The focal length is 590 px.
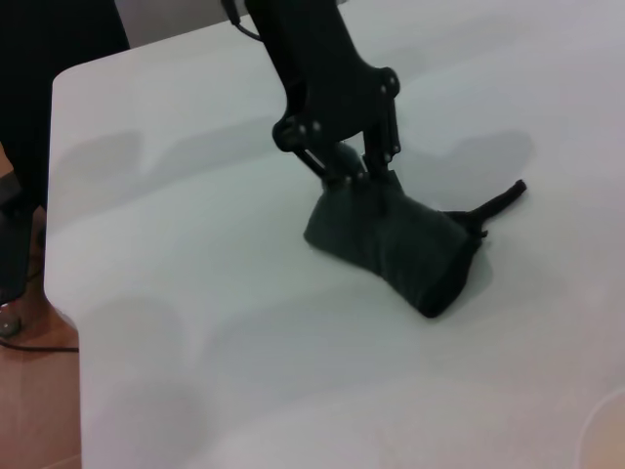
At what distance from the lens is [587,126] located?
0.461 m

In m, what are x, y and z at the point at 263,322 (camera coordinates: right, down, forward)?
(-0.035, 0.054, 0.368)

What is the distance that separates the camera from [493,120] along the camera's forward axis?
483 millimetres

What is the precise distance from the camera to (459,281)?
0.355m

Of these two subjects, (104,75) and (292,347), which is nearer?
(292,347)

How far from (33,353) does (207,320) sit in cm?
110.9

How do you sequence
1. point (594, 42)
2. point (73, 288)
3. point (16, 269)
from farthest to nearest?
point (16, 269) > point (594, 42) > point (73, 288)

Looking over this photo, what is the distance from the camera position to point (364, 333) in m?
0.351

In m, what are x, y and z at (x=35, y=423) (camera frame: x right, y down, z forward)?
(-0.561, 0.371, 1.182)

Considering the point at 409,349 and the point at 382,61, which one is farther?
the point at 382,61

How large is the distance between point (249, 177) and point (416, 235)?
173mm

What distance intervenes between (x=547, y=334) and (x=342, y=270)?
0.130 meters

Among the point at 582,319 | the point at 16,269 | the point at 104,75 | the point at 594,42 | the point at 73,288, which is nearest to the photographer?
the point at 582,319

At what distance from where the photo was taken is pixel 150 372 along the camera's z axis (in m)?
0.353

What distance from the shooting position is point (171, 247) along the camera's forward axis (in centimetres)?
43.0

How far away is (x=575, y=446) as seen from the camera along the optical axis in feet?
0.942

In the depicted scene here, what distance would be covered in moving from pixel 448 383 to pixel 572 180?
0.623ft

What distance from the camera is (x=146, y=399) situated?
13.39 inches

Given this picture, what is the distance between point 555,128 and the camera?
0.464 meters

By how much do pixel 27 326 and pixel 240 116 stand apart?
1.067m

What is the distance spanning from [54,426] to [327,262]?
3.275 ft

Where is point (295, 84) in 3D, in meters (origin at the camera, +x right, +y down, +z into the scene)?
(-0.013, -0.085, 0.333)

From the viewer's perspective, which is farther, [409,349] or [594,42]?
[594,42]
